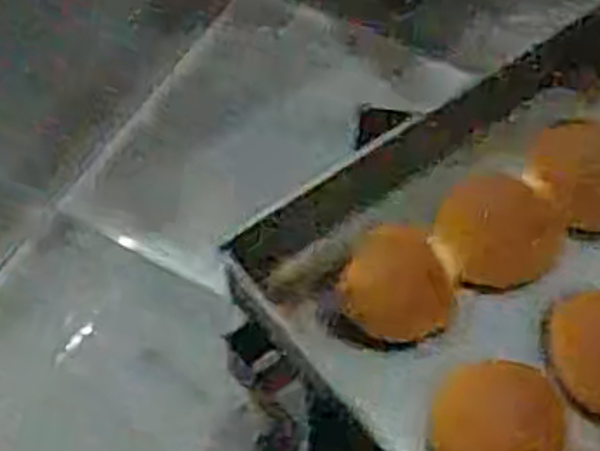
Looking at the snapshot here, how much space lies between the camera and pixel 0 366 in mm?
1063

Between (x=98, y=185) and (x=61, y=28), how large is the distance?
176 millimetres

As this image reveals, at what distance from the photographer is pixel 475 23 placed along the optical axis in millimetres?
1204

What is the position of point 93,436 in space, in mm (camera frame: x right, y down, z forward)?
(-228, 232, 1094)

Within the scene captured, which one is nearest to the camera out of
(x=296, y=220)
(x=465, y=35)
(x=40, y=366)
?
(x=296, y=220)

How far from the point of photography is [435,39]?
1.210 meters

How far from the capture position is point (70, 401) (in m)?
1.090

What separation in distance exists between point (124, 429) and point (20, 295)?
186 millimetres

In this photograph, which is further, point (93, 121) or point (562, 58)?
point (93, 121)

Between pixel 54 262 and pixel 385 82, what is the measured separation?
44.1 centimetres

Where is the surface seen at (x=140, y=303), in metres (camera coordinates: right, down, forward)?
(-0.180, 0.088, 1.120)

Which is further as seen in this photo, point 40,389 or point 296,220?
point 40,389

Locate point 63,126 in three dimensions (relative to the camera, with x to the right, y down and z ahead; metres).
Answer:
(-0.267, -0.112, 1.132)

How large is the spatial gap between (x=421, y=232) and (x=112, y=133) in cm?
47.8

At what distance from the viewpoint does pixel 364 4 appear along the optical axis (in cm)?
119.5

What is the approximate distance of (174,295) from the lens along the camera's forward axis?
1127 millimetres

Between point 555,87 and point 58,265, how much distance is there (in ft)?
1.837

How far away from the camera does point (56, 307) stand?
1.095m

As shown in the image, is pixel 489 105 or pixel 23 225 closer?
pixel 489 105

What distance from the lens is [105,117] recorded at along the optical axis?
1151 millimetres

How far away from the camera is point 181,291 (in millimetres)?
1126

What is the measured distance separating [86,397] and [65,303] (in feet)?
0.349

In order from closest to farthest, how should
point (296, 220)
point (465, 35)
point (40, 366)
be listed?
point (296, 220), point (40, 366), point (465, 35)
